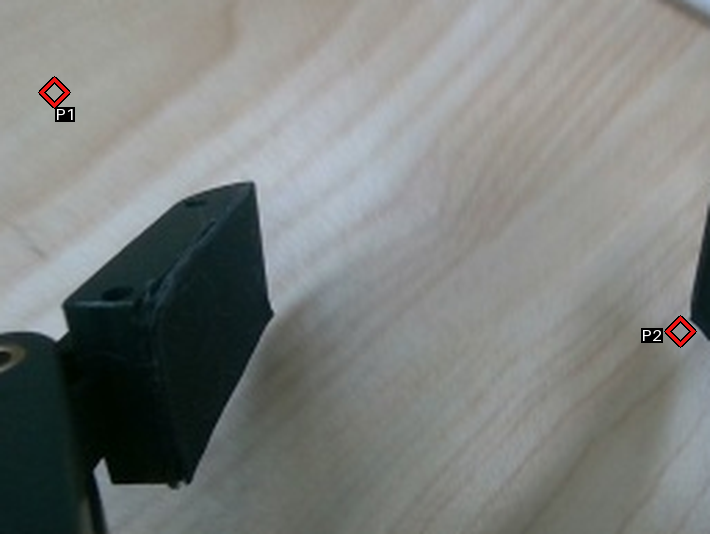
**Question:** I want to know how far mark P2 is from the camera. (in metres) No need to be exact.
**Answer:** about 0.11 m

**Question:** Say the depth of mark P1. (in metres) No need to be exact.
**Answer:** about 0.14 m

